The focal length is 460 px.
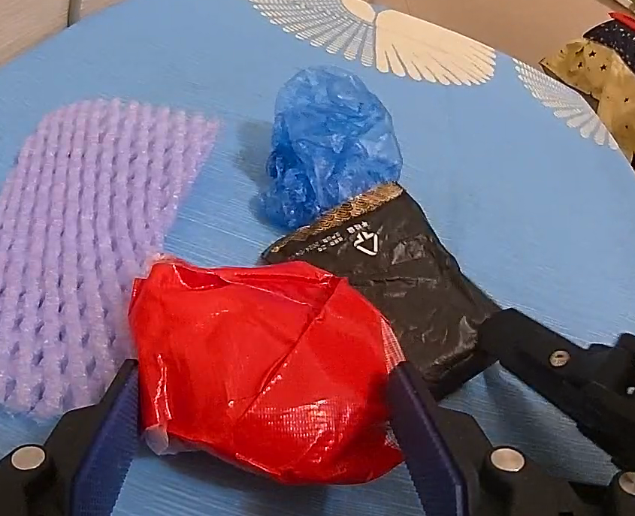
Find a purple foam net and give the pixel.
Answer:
(76, 249)

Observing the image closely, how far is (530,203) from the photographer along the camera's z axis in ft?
0.855

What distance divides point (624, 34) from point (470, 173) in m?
0.852

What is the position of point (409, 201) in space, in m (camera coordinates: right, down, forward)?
(0.038, -0.023, 0.187)

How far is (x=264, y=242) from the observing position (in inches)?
7.02

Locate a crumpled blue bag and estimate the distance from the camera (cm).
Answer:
[331,144], 18.9 cm

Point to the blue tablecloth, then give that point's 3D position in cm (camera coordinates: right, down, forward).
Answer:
(534, 227), at (12.4, -1.7, 24.4)

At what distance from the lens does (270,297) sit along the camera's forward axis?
0.126 metres

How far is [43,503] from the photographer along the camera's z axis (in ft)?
0.196

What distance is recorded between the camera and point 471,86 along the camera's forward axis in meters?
0.367

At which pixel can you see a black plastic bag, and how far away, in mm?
[391,279], 165 mm

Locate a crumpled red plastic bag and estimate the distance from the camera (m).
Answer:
[264,369], 0.108 m

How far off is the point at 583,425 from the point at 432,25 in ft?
1.466

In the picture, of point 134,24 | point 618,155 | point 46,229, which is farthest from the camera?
point 618,155

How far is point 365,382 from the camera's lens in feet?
0.375

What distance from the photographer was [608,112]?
0.707 metres

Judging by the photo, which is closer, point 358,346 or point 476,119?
point 358,346

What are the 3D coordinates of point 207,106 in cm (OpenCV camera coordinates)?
(-5.7, -8.0, 23.1)

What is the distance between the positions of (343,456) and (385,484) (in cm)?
3.2

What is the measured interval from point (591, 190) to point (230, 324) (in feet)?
0.978

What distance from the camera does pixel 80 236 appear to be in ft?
0.479

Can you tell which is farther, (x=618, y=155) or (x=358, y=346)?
(x=618, y=155)
